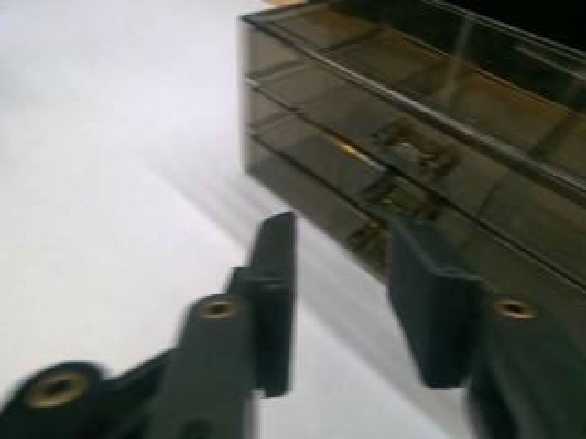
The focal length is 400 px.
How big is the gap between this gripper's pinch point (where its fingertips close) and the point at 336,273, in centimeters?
11.7

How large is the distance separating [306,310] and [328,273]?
2.7 centimetres

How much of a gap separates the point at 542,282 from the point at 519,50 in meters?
0.154

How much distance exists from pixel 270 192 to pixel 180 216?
0.060 m

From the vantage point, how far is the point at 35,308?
0.201m

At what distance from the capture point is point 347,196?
0.705ft

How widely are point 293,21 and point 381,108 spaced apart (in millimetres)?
87

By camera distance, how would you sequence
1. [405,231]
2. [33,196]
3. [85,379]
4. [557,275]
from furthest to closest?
[33,196], [557,275], [405,231], [85,379]

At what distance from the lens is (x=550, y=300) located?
0.155 m

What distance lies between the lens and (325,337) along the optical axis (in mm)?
198

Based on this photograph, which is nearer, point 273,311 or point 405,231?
point 273,311

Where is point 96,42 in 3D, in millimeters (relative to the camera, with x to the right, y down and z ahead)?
(-197, -177, 406)

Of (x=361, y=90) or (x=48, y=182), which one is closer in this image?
(x=361, y=90)

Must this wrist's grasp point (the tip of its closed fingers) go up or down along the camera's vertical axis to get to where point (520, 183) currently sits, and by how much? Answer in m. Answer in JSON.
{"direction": "up", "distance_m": 0.020}

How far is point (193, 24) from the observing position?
455mm

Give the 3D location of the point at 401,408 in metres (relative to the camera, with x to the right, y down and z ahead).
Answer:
(0.049, 0.085, 0.176)

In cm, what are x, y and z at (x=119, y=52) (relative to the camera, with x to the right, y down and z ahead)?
(-16.9, -16.4, 39.5)

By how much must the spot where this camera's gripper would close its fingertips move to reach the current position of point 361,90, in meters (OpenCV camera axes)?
(0.017, -0.064, 0.064)

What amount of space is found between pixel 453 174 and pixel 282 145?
0.355ft

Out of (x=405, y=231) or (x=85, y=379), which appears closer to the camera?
(x=85, y=379)

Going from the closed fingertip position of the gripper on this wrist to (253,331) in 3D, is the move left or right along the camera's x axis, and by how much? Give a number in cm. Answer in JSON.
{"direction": "left", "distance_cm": 2.1}

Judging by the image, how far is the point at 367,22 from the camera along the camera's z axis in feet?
0.890

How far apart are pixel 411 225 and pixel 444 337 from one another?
0.030 metres

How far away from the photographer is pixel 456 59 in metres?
0.261

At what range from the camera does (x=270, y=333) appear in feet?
0.242

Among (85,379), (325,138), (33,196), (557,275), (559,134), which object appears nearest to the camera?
(85,379)

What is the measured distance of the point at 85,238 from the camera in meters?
0.233
